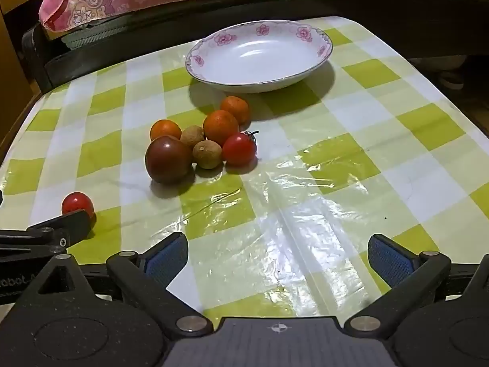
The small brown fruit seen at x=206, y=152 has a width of 2.5 cm.
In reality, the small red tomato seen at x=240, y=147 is 2.9 cm wide.
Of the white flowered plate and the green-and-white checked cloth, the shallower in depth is the green-and-white checked cloth.
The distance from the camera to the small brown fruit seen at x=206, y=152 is 24.4 cm.
